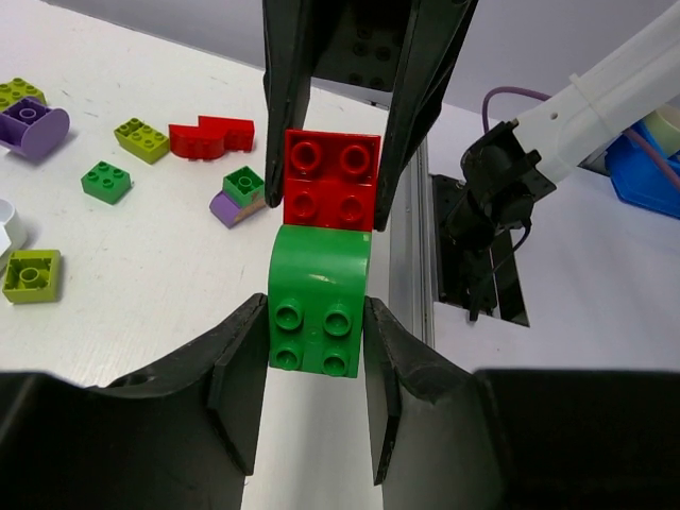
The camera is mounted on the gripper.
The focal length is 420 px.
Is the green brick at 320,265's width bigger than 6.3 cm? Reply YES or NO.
NO
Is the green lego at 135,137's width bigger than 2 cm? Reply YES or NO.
YES
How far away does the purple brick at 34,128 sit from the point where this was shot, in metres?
The camera is 0.393 m from the purple brick at 34,128.
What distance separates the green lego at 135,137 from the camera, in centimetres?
Roughly 44.3 cm from the viewpoint.
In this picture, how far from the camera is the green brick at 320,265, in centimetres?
13.3 cm.
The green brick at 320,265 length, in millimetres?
Maybe 48 mm.
